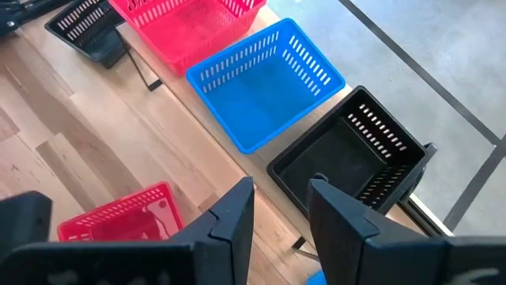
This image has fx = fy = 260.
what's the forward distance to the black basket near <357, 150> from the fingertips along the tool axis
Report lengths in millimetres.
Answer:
Around 220 millimetres to go.
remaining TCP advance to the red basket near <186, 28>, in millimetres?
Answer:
The red basket near <186, 28>: 297 millimetres.
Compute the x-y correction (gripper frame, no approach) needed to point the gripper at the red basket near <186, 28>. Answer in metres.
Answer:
It's 0.110 metres to the left and 0.080 metres up in the gripper's frame.
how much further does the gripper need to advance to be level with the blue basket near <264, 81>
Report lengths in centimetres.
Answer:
It's 26.0 centimetres.
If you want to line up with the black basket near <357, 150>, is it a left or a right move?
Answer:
Right.
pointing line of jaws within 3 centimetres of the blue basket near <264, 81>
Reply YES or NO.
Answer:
YES
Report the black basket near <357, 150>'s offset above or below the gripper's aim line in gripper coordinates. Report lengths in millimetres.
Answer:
It's 72 millimetres down in the gripper's frame.
